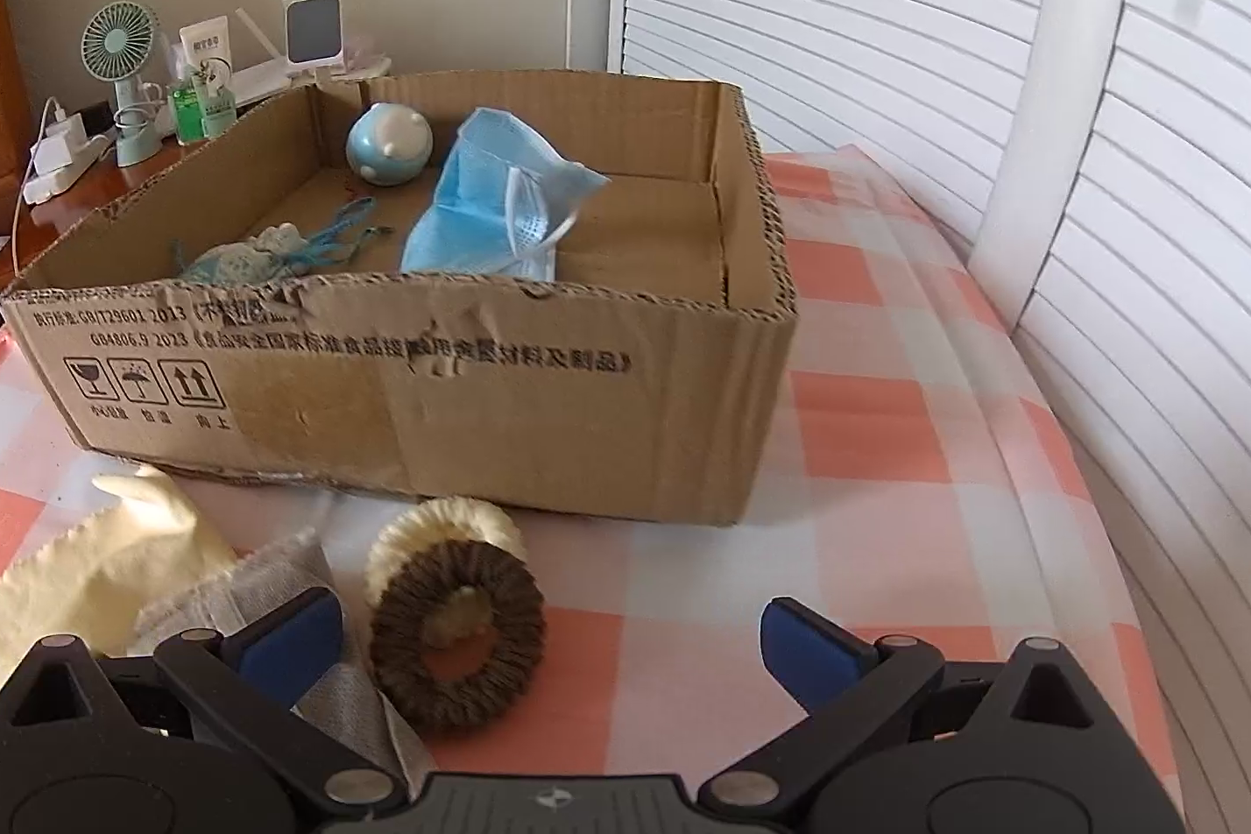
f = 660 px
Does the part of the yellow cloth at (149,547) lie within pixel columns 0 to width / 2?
yes
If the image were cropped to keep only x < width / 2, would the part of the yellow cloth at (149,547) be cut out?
no
